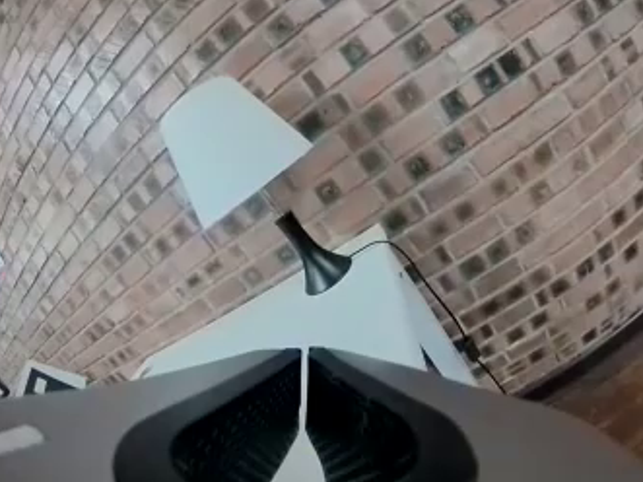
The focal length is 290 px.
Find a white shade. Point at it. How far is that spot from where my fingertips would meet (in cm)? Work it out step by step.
Where the fingertips would meet: pixel (284, 344), depth ≈ 10.7 cm
White shade: pixel (226, 142), depth ≈ 37.6 cm
Ahead = object depth - fingertip depth = 37.6 - 10.7 = 26.9 cm
Right of the fingertips ≈ -9.4 cm
Down from the fingertips ≈ -13.8 cm
Total distance = sqrt(ahead^2 + right^2 + down^2) = sqrt(26.9^2 + (-9.4)^2 + (-13.8)^2) = 31.7 cm
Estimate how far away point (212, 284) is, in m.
0.676
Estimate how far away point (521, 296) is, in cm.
55.8
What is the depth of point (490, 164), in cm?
49.7
